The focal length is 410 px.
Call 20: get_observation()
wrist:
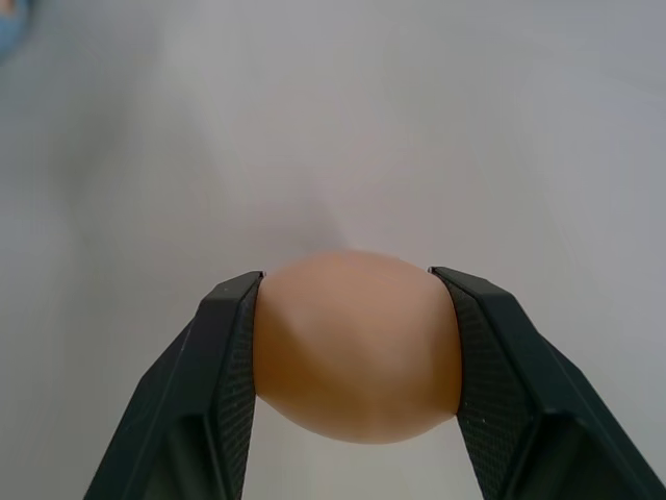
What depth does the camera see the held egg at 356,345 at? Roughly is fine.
approx. 3 inches
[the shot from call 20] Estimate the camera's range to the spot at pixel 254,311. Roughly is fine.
approx. 3 inches
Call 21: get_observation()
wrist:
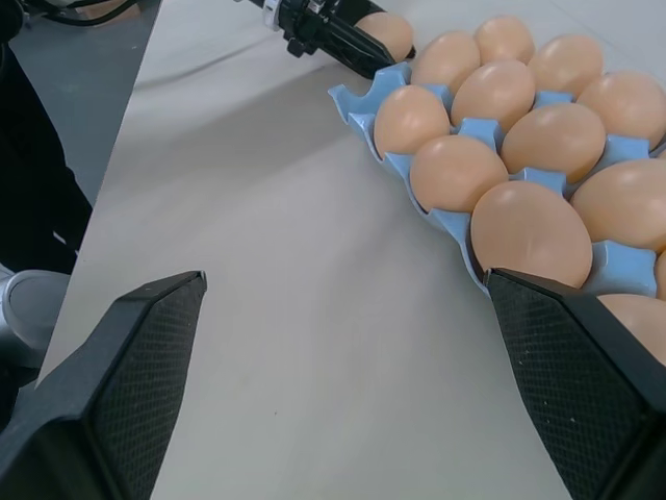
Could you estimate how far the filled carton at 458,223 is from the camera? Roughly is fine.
approx. 7 inches
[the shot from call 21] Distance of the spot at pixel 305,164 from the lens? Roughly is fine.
approx. 10 inches
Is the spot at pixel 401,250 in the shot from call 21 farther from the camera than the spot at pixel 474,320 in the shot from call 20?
yes
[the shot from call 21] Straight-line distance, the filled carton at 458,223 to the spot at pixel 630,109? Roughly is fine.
approx. 4 inches
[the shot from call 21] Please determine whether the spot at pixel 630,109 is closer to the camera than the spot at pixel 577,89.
yes
